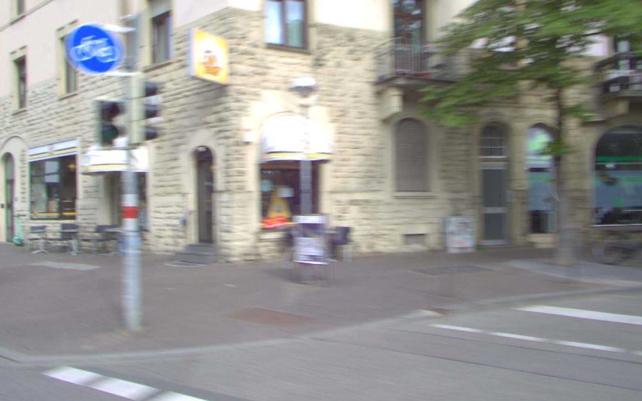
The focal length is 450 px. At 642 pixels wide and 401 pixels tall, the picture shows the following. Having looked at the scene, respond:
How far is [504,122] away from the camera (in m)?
13.6

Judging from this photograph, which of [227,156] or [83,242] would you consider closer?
[227,156]

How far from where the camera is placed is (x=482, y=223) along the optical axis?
43.5 feet

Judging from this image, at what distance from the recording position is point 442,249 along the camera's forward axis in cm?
1279

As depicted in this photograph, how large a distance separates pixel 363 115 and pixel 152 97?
23.5 feet

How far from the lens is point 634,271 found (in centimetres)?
930

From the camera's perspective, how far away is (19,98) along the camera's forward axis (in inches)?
691

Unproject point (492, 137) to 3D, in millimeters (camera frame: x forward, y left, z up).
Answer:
(13942, -5248, 1864)

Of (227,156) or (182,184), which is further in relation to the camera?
(182,184)

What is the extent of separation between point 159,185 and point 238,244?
3366 mm

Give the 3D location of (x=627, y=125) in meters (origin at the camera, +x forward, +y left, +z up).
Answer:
(14.57, -9.71, 2.28)

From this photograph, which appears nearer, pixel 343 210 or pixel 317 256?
pixel 317 256

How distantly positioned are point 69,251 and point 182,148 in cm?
514

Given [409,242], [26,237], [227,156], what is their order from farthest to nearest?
[26,237] → [409,242] → [227,156]

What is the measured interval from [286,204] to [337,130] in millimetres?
2327

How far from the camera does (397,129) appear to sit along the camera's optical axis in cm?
1275

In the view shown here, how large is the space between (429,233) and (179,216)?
6.92 meters

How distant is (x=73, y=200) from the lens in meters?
16.3

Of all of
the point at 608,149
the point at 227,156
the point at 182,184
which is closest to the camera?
the point at 227,156

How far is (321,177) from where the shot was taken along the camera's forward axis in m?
11.6

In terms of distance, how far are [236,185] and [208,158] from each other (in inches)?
64.1

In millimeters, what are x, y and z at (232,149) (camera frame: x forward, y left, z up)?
(10541, 2097, 1173)

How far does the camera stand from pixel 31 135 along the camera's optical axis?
657 inches
